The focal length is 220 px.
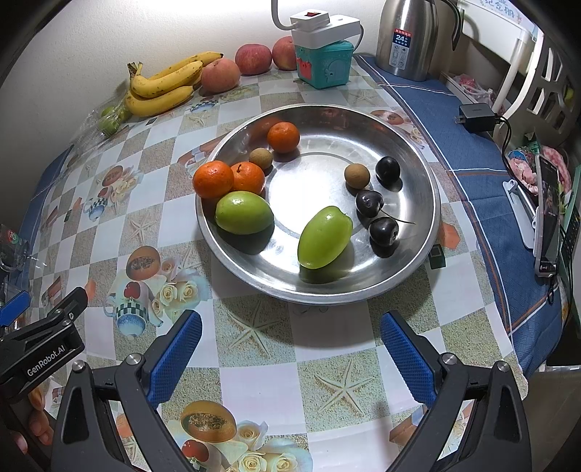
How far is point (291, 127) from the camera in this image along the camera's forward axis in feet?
0.72

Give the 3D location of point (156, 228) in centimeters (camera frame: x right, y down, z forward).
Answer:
(-15.2, -2.5, 22.3)

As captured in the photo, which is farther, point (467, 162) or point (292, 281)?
point (467, 162)

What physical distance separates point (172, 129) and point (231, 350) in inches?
13.15

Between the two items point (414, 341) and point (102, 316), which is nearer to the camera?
point (414, 341)

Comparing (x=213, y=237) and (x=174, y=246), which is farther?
(x=174, y=246)

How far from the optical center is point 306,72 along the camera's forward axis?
0.28 meters

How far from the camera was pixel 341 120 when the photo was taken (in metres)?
0.23

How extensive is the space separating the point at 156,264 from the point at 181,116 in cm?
26.5

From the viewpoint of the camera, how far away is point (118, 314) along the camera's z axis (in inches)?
7.30

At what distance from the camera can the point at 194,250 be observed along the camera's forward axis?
0.681ft

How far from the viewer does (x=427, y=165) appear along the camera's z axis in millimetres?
187

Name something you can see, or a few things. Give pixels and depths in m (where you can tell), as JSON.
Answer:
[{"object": "steel kettle", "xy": [407, 36]}, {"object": "charger", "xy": [476, 118]}, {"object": "round steel plate", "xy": [418, 174], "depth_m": 0.194}, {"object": "phone", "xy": [548, 214]}, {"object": "power strip", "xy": [332, 32]}]

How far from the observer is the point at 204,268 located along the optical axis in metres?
0.20

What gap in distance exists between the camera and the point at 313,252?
6.67 inches

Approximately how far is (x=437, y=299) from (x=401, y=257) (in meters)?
0.06

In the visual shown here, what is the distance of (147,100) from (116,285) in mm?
355

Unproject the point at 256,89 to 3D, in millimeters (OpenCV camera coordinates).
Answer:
(-57, -276, 308)
